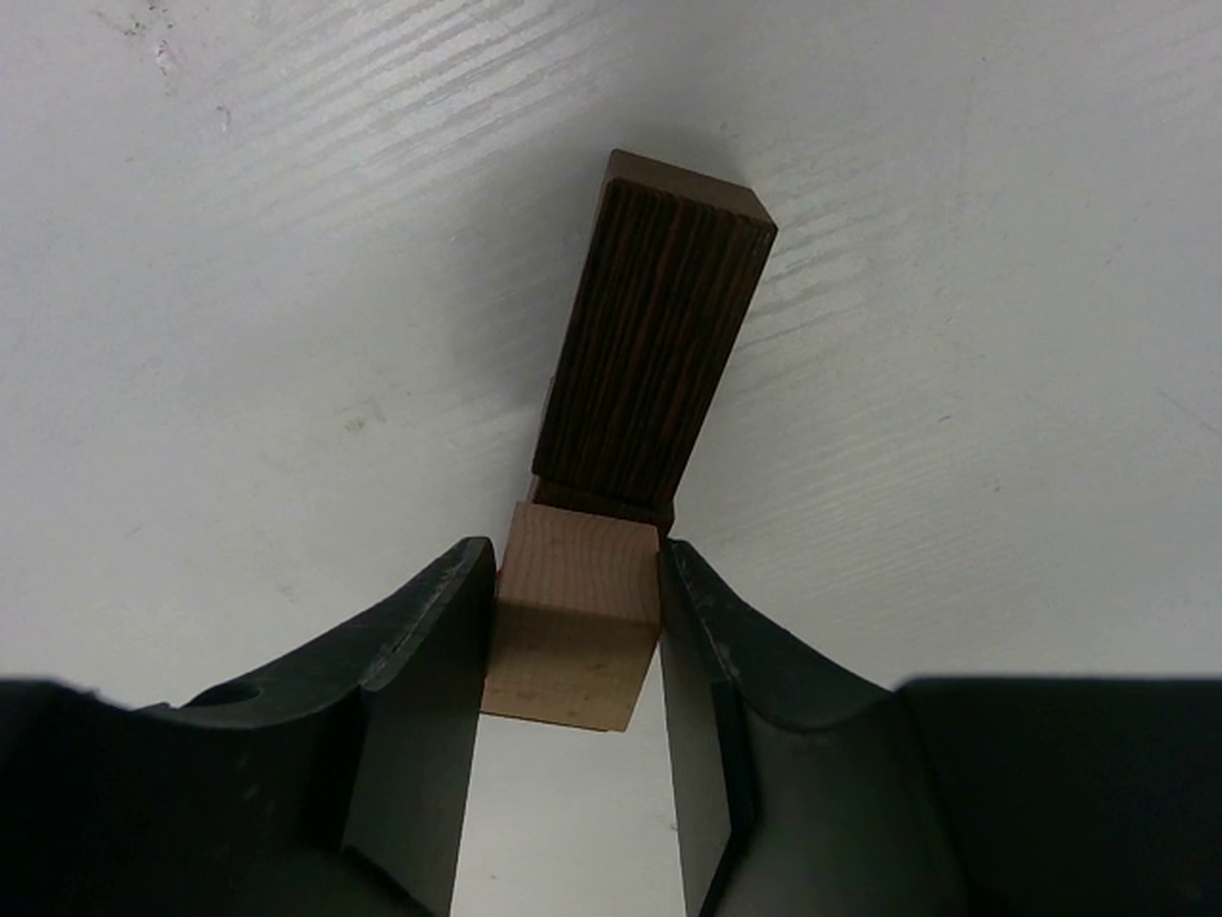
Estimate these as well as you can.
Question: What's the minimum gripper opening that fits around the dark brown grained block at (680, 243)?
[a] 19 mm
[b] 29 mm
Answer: b

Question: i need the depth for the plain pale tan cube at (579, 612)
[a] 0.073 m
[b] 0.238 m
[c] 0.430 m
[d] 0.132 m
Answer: d

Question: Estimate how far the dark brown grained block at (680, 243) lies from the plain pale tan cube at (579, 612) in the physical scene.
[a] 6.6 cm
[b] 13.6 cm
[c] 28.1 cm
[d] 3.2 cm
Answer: a

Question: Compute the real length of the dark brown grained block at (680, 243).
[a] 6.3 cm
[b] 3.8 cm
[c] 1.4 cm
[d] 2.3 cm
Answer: a

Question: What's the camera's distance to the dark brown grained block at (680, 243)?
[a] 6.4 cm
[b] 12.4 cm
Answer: b

